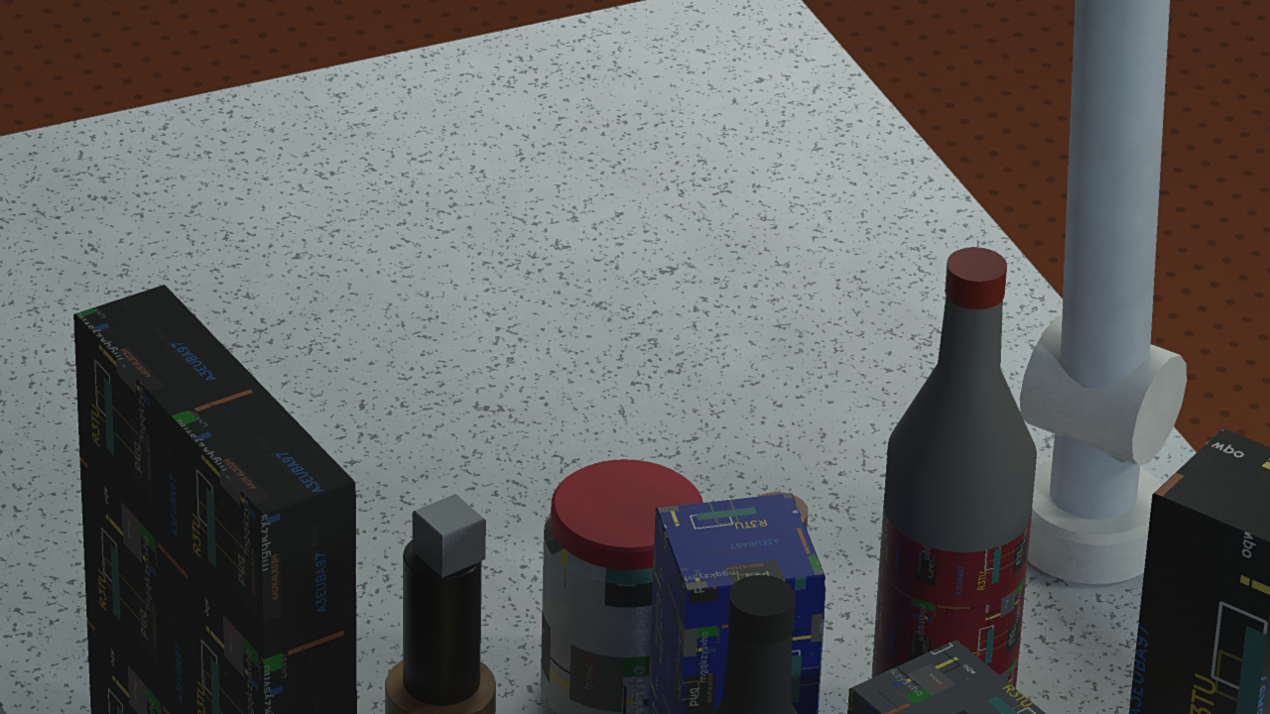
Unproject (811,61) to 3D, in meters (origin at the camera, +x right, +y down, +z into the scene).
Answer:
(0.111, -0.187, 3.295)

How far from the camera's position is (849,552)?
9.461 feet

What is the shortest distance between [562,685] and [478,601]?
0.11 meters

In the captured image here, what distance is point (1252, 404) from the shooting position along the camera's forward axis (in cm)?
444.1

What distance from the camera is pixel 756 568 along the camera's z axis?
2.53 metres

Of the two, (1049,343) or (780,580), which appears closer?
(780,580)

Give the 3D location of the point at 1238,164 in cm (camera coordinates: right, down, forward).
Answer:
(54.9, -17.6, 474.3)

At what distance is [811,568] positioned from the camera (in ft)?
8.30

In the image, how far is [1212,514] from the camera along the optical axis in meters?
2.58

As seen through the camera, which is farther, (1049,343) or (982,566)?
(1049,343)

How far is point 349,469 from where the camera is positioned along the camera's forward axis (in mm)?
2933

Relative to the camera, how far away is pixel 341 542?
8.078 feet

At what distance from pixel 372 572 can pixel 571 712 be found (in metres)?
0.17

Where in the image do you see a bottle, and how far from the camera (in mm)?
(958, 491), 2616 mm

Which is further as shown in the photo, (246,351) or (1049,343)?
(246,351)

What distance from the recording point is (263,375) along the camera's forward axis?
9.858 feet

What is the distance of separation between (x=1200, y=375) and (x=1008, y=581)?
6.029 feet

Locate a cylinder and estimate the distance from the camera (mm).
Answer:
(441, 632), 2646 mm

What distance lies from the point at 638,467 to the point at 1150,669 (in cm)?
29.0
